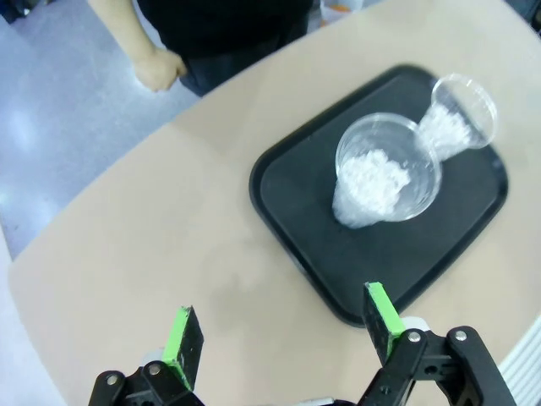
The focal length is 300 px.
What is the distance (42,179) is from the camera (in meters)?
1.419

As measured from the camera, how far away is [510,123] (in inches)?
15.97

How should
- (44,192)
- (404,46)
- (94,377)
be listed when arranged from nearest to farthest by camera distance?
(94,377)
(404,46)
(44,192)

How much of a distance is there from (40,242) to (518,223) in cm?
77.0

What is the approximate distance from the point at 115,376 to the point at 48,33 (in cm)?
283.7

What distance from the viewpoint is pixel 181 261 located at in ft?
1.283

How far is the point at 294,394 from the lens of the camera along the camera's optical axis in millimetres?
362

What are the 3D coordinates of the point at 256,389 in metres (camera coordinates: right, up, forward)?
(-0.028, -0.226, 0.362)

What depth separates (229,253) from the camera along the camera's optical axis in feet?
1.275

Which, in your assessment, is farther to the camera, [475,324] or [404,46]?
[404,46]

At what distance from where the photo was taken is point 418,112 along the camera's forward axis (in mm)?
407

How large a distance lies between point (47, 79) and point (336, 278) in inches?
89.53

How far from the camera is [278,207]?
39.0cm

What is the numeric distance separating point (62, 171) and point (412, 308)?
1795mm

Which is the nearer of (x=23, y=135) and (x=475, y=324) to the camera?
(x=475, y=324)

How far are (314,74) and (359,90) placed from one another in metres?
0.071

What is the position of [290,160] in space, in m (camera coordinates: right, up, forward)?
(0.017, 0.078, 0.399)

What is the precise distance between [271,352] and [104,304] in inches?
9.82

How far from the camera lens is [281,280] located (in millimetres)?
378

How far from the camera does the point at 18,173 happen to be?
1434mm

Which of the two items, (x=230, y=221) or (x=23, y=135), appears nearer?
(x=230, y=221)

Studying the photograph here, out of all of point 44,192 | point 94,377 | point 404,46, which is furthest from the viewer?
point 44,192

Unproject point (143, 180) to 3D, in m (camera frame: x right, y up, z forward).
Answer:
(-0.192, 0.055, 0.405)
